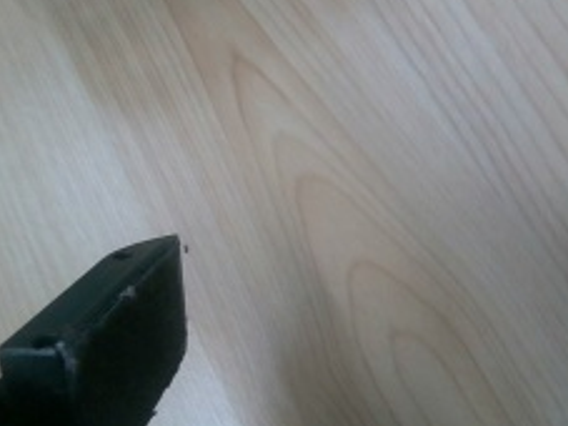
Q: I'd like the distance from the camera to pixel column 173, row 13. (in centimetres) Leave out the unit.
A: 18.4
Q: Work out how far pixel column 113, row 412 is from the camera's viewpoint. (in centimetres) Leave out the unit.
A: 7.3
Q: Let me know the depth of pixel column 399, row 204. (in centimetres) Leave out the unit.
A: 15.1
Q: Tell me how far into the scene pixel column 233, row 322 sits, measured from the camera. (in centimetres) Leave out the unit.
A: 14.8
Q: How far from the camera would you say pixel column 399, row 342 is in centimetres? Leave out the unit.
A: 13.9
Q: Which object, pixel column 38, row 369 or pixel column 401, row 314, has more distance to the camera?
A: pixel column 401, row 314
